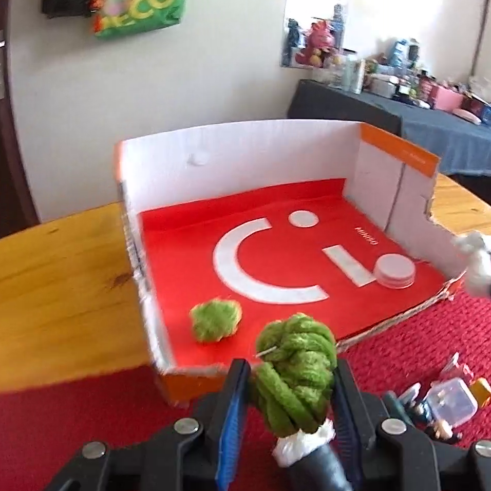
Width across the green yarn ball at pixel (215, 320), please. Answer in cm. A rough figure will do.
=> 4
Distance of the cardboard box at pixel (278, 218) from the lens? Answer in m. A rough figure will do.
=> 0.36
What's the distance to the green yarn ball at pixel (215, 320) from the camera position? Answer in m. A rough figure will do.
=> 0.21
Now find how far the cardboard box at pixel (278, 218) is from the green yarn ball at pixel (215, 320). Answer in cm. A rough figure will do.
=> 19
